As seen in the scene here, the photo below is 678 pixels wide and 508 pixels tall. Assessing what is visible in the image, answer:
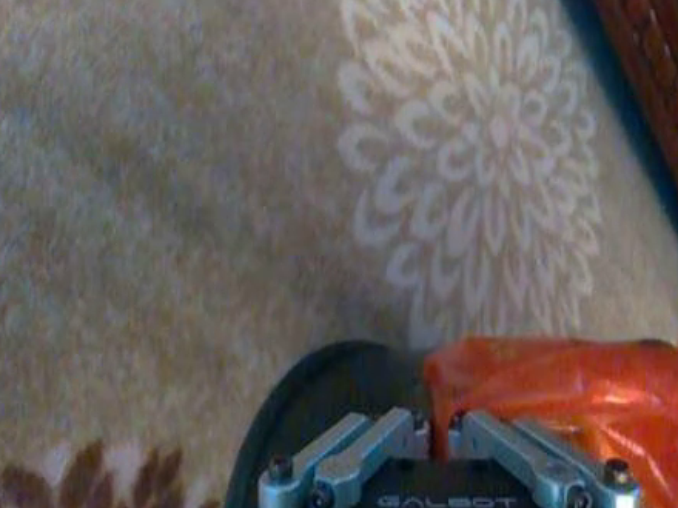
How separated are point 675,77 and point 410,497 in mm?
611

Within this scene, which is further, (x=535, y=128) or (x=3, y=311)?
(x=535, y=128)

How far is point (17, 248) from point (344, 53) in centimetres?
26.6

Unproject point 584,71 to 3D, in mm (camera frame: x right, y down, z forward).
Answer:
(352, -197, 665)

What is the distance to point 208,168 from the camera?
0.375 meters

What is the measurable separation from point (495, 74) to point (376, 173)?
0.203 m

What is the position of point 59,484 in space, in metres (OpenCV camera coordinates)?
(-0.160, 0.100, 0.313)

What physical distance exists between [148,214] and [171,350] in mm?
70

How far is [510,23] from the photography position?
57.5 centimetres

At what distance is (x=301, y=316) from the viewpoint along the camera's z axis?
40.5cm

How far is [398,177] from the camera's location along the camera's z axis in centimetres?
46.7

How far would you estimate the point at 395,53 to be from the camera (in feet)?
1.556

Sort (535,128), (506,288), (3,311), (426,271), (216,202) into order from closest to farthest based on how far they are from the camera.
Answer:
(3,311) → (216,202) → (426,271) → (506,288) → (535,128)

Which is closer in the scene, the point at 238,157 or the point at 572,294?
the point at 238,157

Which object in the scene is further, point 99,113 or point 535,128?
point 535,128

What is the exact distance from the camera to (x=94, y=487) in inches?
12.66

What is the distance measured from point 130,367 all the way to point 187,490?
0.073 metres

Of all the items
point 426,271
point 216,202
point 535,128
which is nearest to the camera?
point 216,202

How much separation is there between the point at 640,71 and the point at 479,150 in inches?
9.49

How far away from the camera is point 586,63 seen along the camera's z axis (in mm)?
669

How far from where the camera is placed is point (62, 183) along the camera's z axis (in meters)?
0.327

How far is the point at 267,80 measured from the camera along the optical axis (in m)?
0.404

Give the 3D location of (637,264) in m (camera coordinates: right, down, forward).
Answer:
(0.456, 0.012, 0.703)
